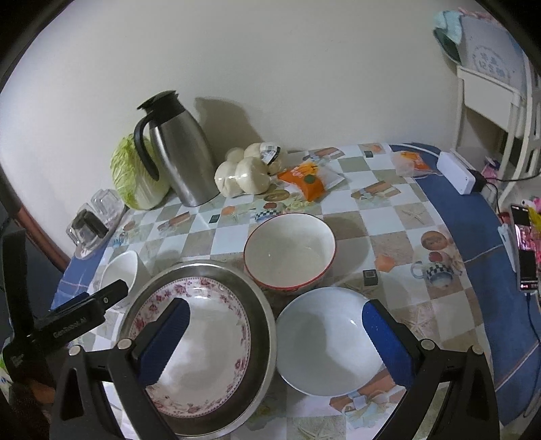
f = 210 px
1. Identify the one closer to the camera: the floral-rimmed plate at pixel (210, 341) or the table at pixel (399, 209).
The floral-rimmed plate
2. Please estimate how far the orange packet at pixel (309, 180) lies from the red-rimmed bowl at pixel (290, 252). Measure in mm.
About 144 mm
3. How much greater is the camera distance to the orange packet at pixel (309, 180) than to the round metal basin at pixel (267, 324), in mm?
About 176 mm
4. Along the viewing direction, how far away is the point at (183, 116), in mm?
About 343 mm
